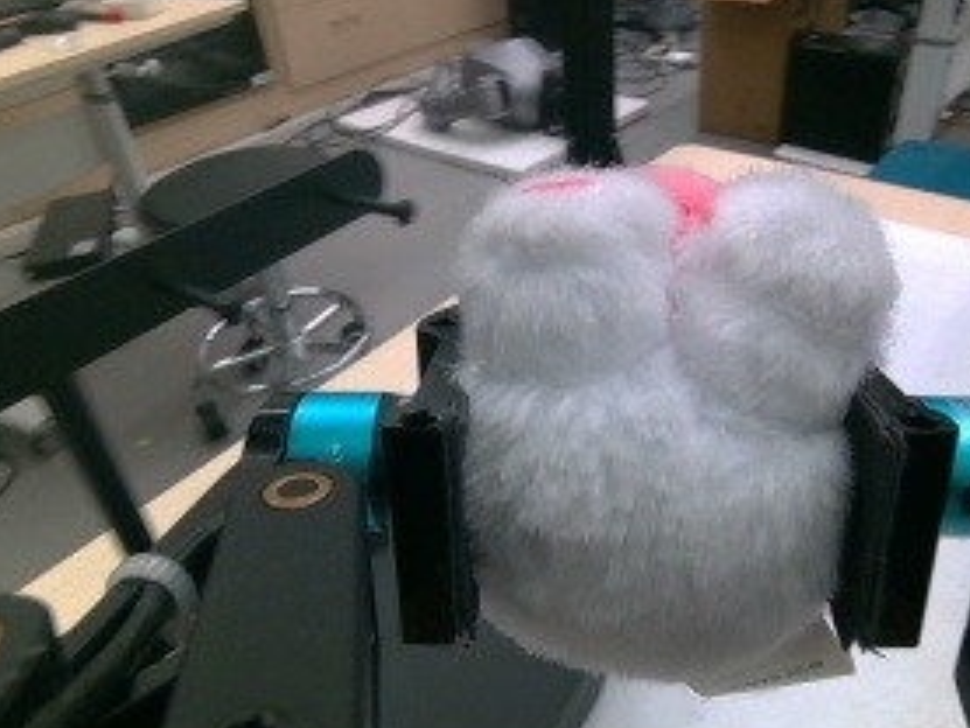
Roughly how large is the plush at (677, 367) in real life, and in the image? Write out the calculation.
True size ≈ 5.7 cm
Edge pixels: (677, 169), (677, 680)
Apparent size = 680 - 169 = 511 px
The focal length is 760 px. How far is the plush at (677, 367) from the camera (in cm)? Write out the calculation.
Distance from the camera = focal length × true size / apparent size = 760 × 5.7 / 511 = 8.5 cm
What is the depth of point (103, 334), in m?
0.216
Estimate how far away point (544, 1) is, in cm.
311.7
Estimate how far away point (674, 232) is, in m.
0.083
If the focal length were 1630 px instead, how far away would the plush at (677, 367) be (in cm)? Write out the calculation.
Distance from the camera = focal length × true size / apparent size = 1630 × 5.7 / 511 = 18.2 cm
